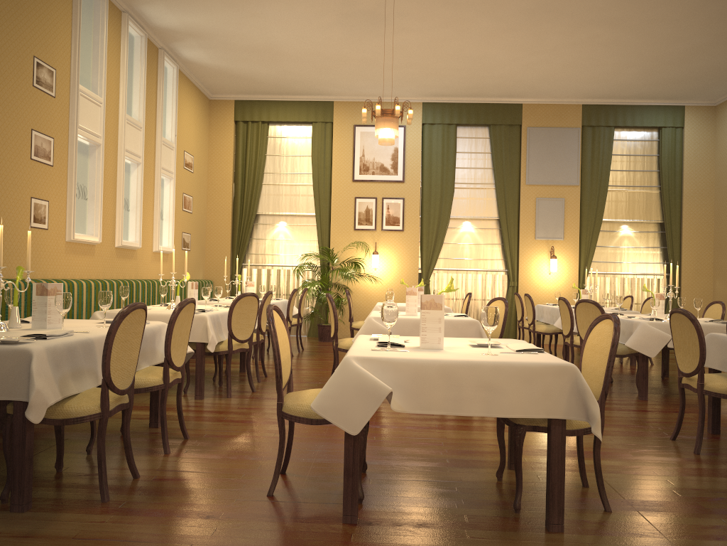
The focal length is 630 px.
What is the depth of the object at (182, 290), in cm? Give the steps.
Edge pixels: (182, 276), (177, 303)
Actual size ≈ 28.8 cm
Apparent size = √((182 − 177)² + (303 − 276)²) = 27 px
Depth = focal length × actual size / apparent size = 630 × 28.8 / 27 = 672.0 cm
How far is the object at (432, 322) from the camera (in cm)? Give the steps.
Edge pixels: (432, 294), (432, 349)
Actual size ≈ 27.8 cm
Apparent size = 349 − 294 = 55 px
Depth = focal length × actual size / apparent size = 630 × 27.8 / 55 = 318.4 cm
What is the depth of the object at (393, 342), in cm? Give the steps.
Edge pixels: (377, 342), (404, 343)
Actual size ≈ 14.5 cm
Apparent size = √((404 − 377)² + (343 − 342)²) = 27 px
Depth = focal length × actual size / apparent size = 630 × 14.5 / 27 = 338.3 cm
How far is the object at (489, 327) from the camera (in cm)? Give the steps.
Edge pixels: (490, 306), (488, 355)
Actual size ≈ 23.3 cm
Apparent size = √((490 − 488)² + (355 − 306)²) = 49 px
Depth = focal length × actual size / apparent size = 630 × 23.3 / 49 = 299.6 cm
